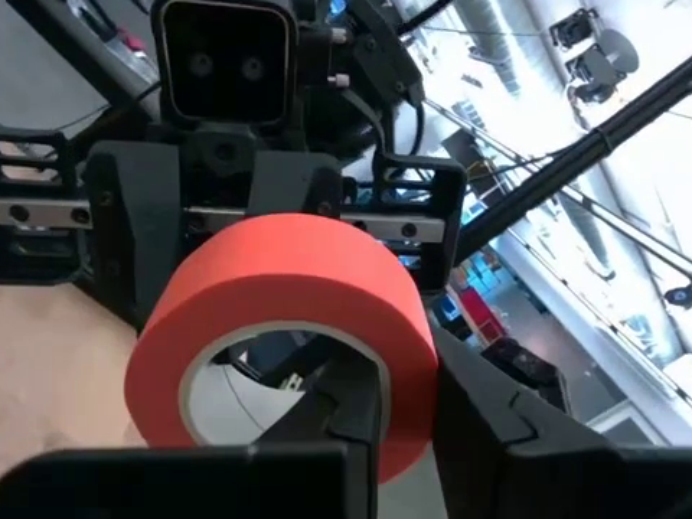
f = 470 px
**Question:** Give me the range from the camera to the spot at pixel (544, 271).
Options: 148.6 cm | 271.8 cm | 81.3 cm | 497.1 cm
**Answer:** 497.1 cm

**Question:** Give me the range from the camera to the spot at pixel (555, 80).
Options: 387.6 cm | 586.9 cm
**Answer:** 387.6 cm

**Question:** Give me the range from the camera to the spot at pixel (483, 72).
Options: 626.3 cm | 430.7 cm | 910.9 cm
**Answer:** 430.7 cm

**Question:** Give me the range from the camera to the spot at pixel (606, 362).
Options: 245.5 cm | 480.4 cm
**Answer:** 480.4 cm

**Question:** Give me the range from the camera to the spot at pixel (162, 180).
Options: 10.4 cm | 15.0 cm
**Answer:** 15.0 cm

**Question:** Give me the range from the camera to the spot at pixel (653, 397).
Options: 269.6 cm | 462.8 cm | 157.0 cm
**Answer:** 462.8 cm

